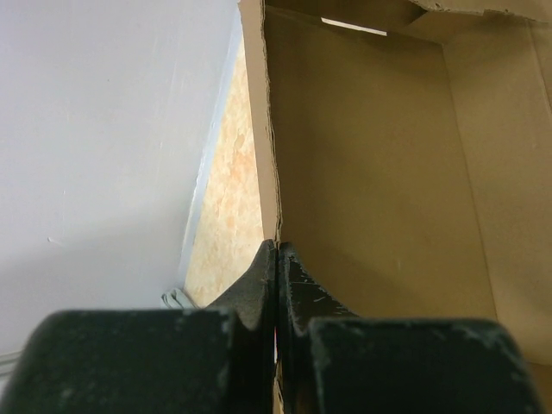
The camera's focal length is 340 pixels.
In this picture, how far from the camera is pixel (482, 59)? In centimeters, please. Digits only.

24.5

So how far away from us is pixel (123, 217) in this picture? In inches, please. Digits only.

25.2

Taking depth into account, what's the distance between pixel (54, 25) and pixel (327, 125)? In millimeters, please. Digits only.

453

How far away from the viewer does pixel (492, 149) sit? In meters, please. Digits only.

0.243

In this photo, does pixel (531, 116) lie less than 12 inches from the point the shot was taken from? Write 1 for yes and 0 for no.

1

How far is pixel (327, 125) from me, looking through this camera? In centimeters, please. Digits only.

21.2

